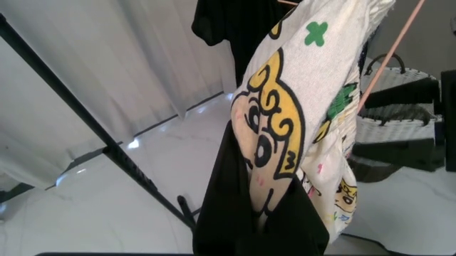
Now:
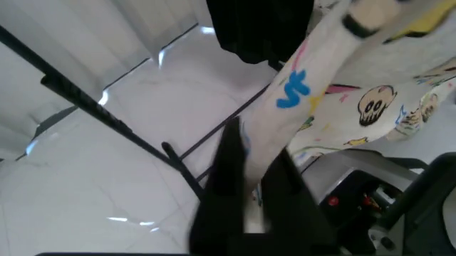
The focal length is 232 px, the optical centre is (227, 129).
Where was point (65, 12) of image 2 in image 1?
[119, 74]
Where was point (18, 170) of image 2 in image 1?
[44, 199]
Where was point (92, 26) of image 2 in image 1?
[138, 86]
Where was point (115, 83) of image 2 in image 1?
[145, 132]
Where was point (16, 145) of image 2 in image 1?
[49, 176]
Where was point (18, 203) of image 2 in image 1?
[36, 232]
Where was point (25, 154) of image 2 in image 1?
[54, 185]
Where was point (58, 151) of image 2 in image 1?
[83, 187]
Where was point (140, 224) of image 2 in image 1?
out of view
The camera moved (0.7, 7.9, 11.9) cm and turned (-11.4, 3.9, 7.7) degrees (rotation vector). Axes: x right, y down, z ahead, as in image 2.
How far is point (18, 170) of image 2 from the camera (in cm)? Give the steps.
Match in image 1: (44, 199)
Lens distortion: too large to triangulate
Depth by eye ≈ 130.0 cm
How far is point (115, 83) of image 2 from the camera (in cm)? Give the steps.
Match in image 1: (145, 132)
Lens distortion: small
With the camera's turn undone = (145, 132) rotated by (11.4, -3.9, -7.7) degrees = (124, 98)
Disparity in y = 98 − 83 = 15 px
Pixels from centre = 98 − 129 = -31 px
Depth = (focal length × move down − pixels from centre × move ahead) / disparity = (232 × 7.9 − (-31) × 11.9) / 15 = (1832.8 − (-368.9)) / 15 = 2201.7 / 15 = 146.8 cm
